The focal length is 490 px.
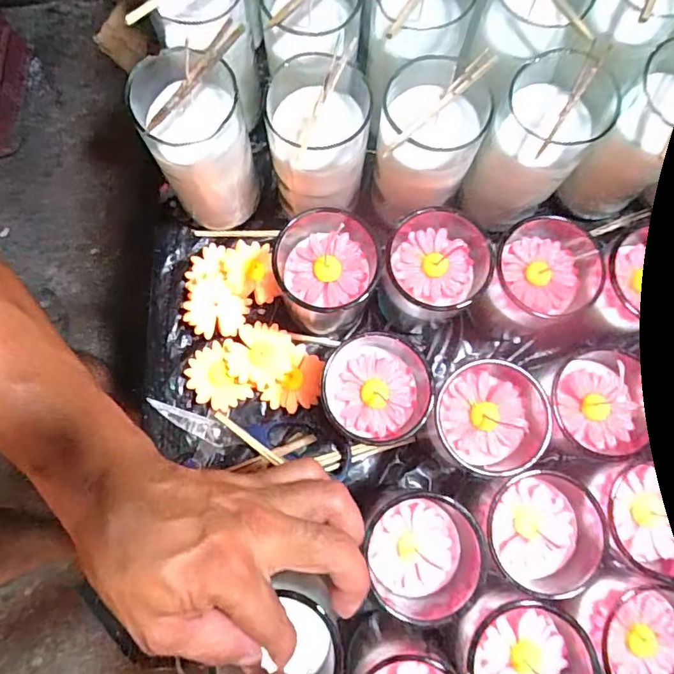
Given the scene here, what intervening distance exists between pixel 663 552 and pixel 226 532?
0.899ft

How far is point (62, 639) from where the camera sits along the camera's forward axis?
1006 millimetres

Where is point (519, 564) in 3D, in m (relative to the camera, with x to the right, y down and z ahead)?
(0.115, 0.143, 0.309)

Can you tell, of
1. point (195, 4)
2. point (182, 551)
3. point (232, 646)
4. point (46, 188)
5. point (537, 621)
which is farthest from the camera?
point (46, 188)

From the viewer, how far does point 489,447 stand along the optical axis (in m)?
0.32

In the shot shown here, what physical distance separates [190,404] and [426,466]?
19.2 cm

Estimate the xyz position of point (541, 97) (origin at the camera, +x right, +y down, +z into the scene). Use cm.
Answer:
(14.1, -16.6, 33.9)

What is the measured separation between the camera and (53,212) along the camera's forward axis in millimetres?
1170

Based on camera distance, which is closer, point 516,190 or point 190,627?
point 190,627

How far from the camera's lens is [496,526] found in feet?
1.02

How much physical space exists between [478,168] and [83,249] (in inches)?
41.99

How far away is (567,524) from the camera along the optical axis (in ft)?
1.02

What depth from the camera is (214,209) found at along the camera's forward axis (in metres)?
0.38

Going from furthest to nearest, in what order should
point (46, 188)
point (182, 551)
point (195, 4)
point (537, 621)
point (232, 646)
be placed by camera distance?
point (46, 188) → point (195, 4) → point (537, 621) → point (232, 646) → point (182, 551)

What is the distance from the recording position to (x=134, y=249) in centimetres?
116.2

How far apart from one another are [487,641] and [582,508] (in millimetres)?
103

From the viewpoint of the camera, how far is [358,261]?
0.34 m

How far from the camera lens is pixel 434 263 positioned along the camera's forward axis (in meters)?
0.34

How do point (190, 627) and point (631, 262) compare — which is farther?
point (631, 262)

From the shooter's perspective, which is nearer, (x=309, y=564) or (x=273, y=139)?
(x=309, y=564)

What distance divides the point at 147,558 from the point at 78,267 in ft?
3.62

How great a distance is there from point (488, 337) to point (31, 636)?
1.14 meters

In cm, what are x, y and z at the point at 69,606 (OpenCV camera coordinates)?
(-55.2, 55.6, 101.5)
